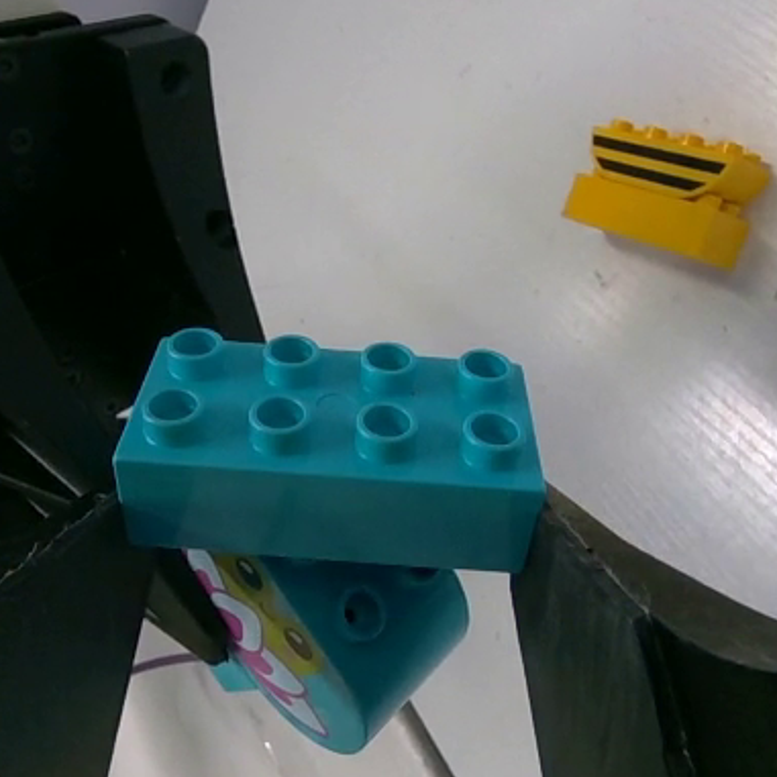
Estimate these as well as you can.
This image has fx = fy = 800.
1. If someone named the wrong side of the yellow lego at (x=663, y=190) for the cyan lego at (x=296, y=449) from the camera's view, which side would the error say: left or right?
[a] right [b] left
a
2. Trimming the image from the top edge downward, which of the cyan lego at (x=296, y=449) or the yellow lego at (x=663, y=190) stays visible longer?
[a] the cyan lego [b] the yellow lego
a
3. Suppose a cable pulls the yellow lego at (x=663, y=190) and the cyan lego at (x=296, y=449) toward the lens at the same speed. Does the cyan lego at (x=296, y=449) arrive first?
[a] yes [b] no
a
4. A gripper starting at the camera moves straight at a fixed speed. Which of the yellow lego at (x=663, y=190) or the cyan lego at (x=296, y=449) takes more time to reach?
[a] the yellow lego [b] the cyan lego
a
5. As the wrist camera sees it, which direction, right or left, brings the gripper toward contact with the yellow lego at (x=663, y=190)?
[a] right [b] left
a
